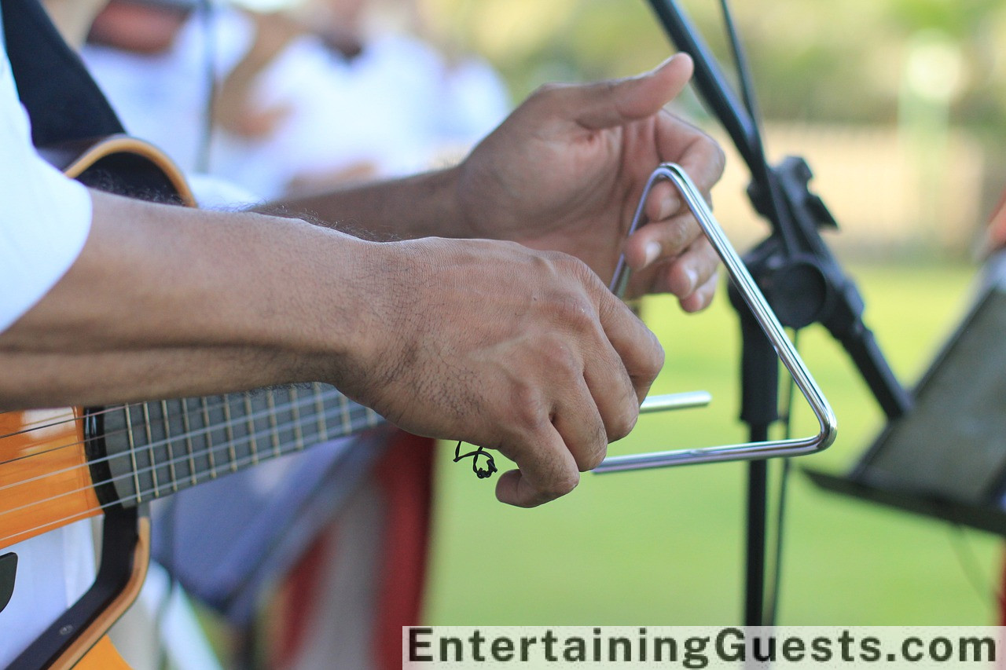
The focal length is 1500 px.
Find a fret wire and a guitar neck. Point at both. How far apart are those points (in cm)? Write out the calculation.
Fret wire: pixel (132, 452), depth: about 83.4 cm
Guitar neck: pixel (212, 437), depth: about 88.4 cm
Difference in the image plane: about 3.5 cm
Depth difference = 88.4 - 83.4 = 5.0 cm
Total distance = sqrt(difference in the image plane^2 + depth difference^2) = sqrt(3.5^2 + 5.0^2) = 6.1 cm
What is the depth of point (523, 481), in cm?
71.8
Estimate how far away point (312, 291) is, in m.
0.670
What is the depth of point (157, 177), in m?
0.896
